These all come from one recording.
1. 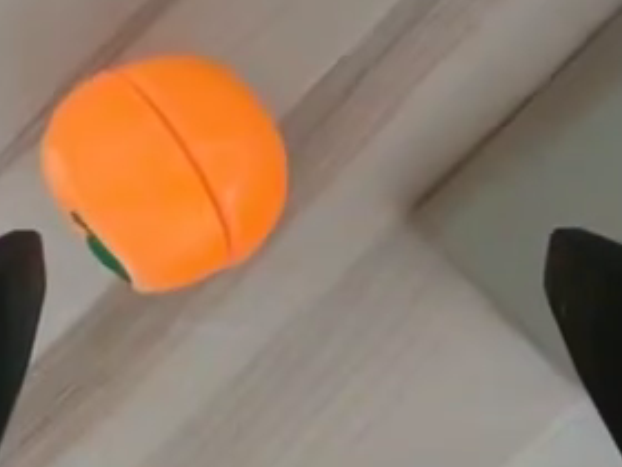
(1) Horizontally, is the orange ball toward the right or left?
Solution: left
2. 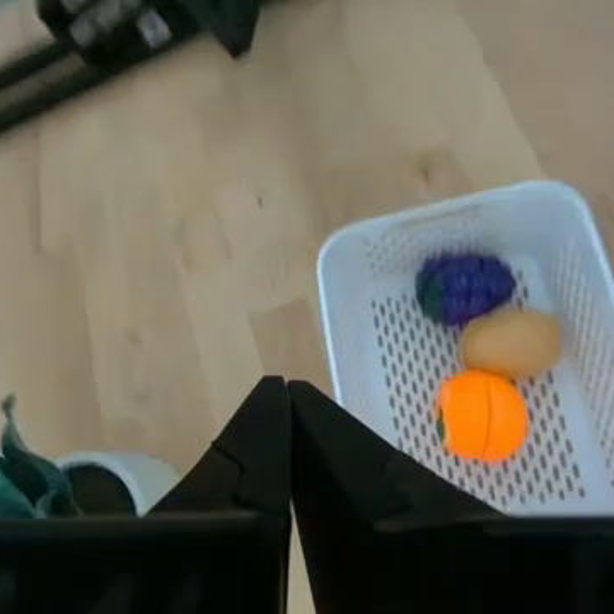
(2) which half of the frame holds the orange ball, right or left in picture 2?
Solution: right
